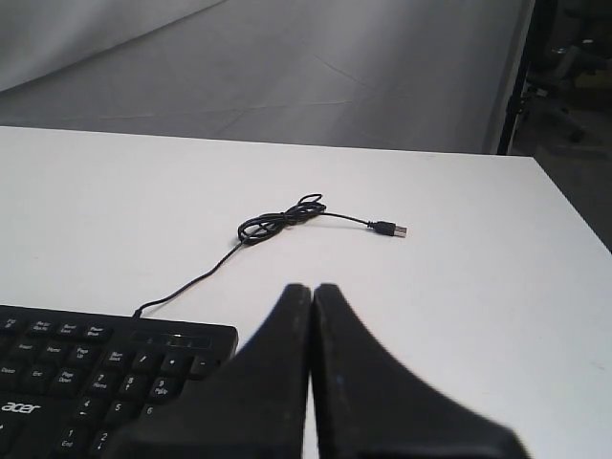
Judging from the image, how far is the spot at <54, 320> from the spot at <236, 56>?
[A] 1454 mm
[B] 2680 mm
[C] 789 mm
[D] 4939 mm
[C]
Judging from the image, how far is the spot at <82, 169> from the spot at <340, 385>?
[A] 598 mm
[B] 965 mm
[A]
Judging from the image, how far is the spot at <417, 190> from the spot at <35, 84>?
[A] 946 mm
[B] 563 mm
[A]
